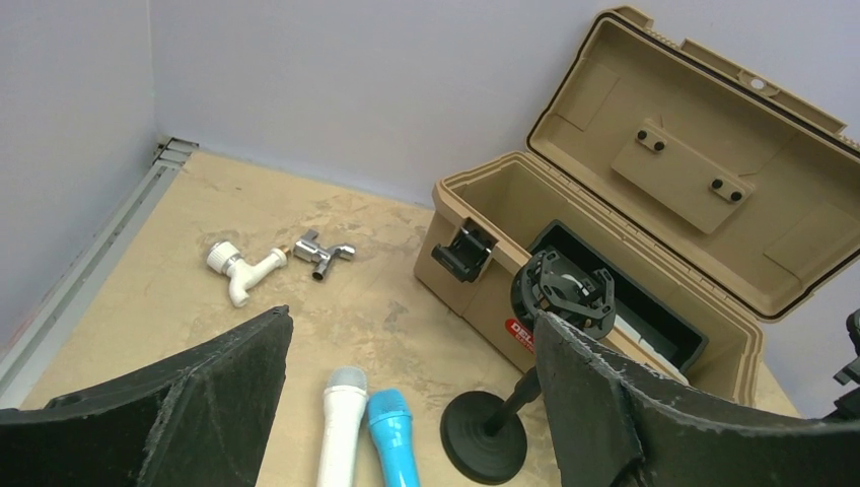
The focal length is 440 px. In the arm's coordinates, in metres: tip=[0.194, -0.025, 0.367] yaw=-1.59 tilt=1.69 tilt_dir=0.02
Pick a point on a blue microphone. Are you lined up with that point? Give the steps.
Blue microphone: pixel (389, 416)
Going straight down, the gripper lands: below the image
Error right in the image ≈ 0.063 m
Error up in the image ≈ 0.132 m
Image right, in the arm's axes = (cos(yaw), sin(yaw)) = (cos(-1.59), sin(-1.59)) = (-0.019, -1.000)
Image up, in the arm's axes = (-sin(yaw), cos(yaw)) = (1.000, -0.019)
Move = error right * image right + error up * image up = 0.063 * (-0.019, -1.000) + 0.132 * (1.000, -0.019) = (0.131, -0.066) m
New position = tip + move = (0.194, -0.025) + (0.131, -0.066) = (0.325, -0.091) m
Distance to move = sqrt(0.131^2 + (-0.066)^2) = 0.147 m
Lined up (within 0.02 m)? 0.147 >= 0.02, so no
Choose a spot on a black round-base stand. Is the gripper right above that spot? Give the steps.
Black round-base stand: pixel (485, 443)
Going straight down, the gripper lands: below the image
Error right in the image ≈ 0.185 m
Error up in the image ≈ 0.134 m
Image right, in the arm's axes = (cos(yaw), sin(yaw)) = (cos(-1.59), sin(-1.59)) = (-0.019, -1.000)
Image up, in the arm's axes = (-sin(yaw), cos(yaw)) = (1.000, -0.019)
Move = error right * image right + error up * image up = 0.185 * (-0.019, -1.000) + 0.134 * (1.000, -0.019) = (0.130, -0.188) m
New position = tip + move = (0.194, -0.025) + (0.130, -0.188) = (0.324, -0.213) m
Distance to move = sqrt(0.130^2 + (-0.188)^2) = 0.229 m
Lined up (within 0.02 m)? 0.229 >= 0.02, so no
